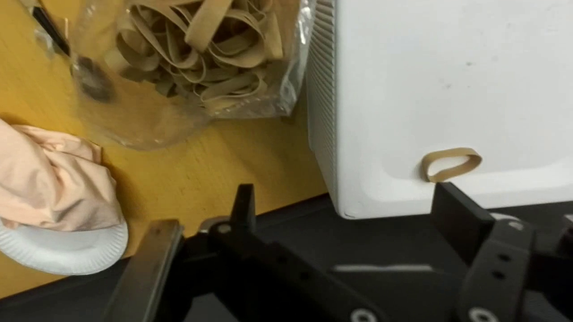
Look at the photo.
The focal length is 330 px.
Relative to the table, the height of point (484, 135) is 6 inches.
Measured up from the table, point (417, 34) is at 6 inches.
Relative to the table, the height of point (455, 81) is 6 inches.
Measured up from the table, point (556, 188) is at 6 inches.
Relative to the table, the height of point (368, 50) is 6 inches.
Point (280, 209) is 0 inches above the table.
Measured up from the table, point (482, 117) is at 6 inches.
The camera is 17 inches above the table.
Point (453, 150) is 6 inches above the table.
